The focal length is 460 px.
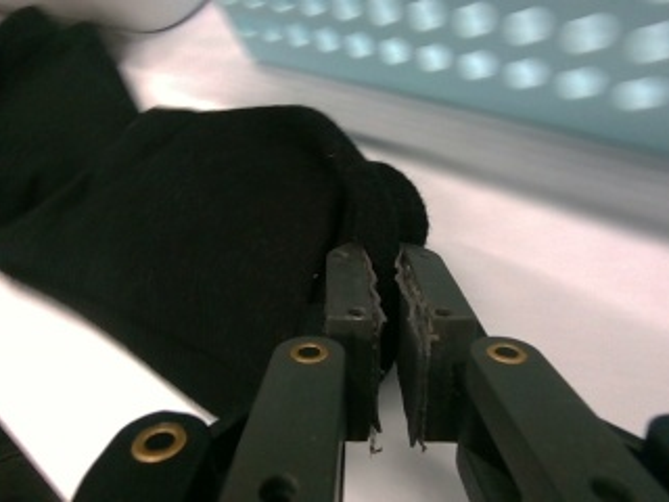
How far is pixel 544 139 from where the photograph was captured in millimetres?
142

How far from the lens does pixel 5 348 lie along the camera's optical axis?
0.557ft

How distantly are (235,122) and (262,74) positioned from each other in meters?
0.044

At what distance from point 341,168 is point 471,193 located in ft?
0.136

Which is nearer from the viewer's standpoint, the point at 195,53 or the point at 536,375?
the point at 536,375

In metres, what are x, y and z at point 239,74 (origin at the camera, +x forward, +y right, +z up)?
(0.214, -0.045, 0.083)

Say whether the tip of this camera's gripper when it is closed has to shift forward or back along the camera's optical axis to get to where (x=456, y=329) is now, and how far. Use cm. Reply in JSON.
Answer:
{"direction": "back", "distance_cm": 4.0}

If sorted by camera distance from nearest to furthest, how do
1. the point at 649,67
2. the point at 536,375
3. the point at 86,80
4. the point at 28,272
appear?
the point at 536,375
the point at 649,67
the point at 28,272
the point at 86,80

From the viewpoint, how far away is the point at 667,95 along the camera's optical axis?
11.0 centimetres

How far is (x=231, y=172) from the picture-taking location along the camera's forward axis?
0.534ft

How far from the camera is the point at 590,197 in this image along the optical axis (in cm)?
12.8

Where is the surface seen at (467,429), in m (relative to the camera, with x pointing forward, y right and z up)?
(0.070, 0.021, -0.028)

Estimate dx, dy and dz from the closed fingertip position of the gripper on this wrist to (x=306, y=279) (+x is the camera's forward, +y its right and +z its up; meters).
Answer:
(0.003, -0.017, -0.001)

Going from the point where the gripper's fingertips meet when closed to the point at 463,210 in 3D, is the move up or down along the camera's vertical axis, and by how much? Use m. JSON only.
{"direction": "up", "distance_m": 0.019}

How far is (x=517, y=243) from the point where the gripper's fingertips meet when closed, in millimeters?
46

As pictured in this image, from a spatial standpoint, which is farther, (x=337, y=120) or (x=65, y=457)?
(x=337, y=120)

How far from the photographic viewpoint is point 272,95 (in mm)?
198

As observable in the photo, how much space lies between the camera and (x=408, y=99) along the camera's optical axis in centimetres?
17.0

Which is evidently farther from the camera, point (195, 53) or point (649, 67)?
point (195, 53)

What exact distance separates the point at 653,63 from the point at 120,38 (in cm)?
27.2

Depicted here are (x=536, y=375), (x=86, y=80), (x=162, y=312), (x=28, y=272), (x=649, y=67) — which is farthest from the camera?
(x=86, y=80)

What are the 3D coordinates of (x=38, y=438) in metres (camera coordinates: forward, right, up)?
(0.144, -0.094, -0.060)

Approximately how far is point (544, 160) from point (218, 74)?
0.512 ft

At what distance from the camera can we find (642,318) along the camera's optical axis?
0.355ft

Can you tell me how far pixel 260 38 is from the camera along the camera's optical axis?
7.57 inches

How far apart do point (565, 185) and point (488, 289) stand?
0.133ft
